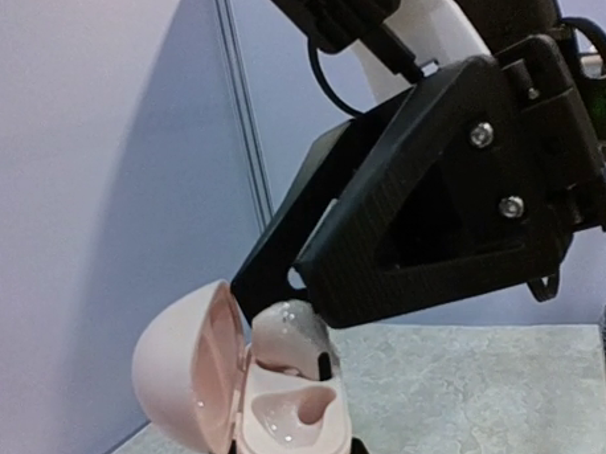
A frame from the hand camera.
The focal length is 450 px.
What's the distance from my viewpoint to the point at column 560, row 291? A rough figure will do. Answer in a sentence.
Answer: The scene depth at the point at column 560, row 291 is 31 inches.
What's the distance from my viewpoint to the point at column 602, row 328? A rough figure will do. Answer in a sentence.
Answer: The scene depth at the point at column 602, row 328 is 28 inches.
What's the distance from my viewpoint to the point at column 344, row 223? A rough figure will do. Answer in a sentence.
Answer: The scene depth at the point at column 344, row 223 is 4 inches.
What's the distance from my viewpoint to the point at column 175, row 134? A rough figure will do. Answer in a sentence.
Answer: The scene depth at the point at column 175, row 134 is 33 inches.
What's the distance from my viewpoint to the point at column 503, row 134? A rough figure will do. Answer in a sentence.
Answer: The scene depth at the point at column 503, row 134 is 4 inches.
